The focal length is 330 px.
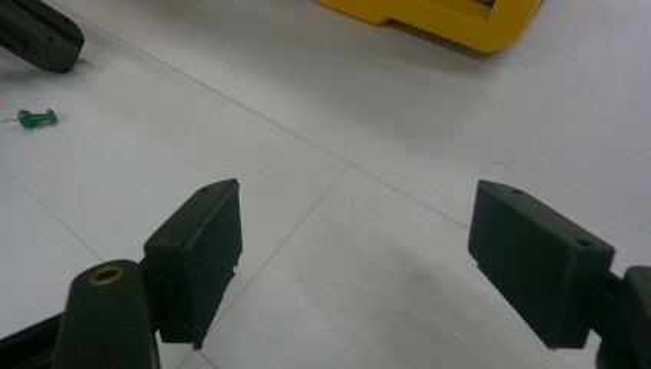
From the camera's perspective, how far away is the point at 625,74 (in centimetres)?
18.5

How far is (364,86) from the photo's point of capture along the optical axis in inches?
7.10

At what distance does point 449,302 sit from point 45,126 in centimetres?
20.3

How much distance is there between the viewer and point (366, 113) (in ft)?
0.56

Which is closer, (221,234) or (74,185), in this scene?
(221,234)

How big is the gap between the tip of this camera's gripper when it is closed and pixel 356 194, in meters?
0.03

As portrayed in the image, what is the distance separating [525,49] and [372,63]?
94 millimetres

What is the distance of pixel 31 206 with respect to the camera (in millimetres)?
141

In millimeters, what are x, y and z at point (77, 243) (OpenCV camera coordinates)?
(-98, 24, 131)

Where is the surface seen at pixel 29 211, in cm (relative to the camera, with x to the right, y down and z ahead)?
(-12.4, 1.1, 14.0)

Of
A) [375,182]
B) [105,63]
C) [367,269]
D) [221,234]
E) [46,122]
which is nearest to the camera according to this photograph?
[221,234]

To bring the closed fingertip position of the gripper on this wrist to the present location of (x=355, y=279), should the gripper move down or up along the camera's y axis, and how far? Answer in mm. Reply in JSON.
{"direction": "down", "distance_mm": 28}

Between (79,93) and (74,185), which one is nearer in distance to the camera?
(74,185)

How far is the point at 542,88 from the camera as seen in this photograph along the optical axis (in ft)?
0.59

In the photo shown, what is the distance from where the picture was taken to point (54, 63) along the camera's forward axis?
18.0 cm

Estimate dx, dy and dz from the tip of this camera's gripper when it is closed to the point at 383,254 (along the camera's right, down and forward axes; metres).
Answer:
(0.013, 0.020, 0.016)

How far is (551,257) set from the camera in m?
0.07

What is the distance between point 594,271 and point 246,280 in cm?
10.2

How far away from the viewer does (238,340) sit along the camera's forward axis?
11.2 centimetres

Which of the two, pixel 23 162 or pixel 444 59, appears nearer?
pixel 23 162

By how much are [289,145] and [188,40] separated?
0.11m

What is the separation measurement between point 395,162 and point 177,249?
11.0 cm

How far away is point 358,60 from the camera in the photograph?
0.19 m

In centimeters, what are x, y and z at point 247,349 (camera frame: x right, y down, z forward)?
(-2.6, 5.5, 11.0)

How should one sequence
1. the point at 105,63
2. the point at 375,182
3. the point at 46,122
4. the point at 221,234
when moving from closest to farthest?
the point at 221,234, the point at 375,182, the point at 46,122, the point at 105,63

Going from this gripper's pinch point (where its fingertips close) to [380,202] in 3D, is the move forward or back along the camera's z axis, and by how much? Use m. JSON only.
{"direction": "forward", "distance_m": 0.029}
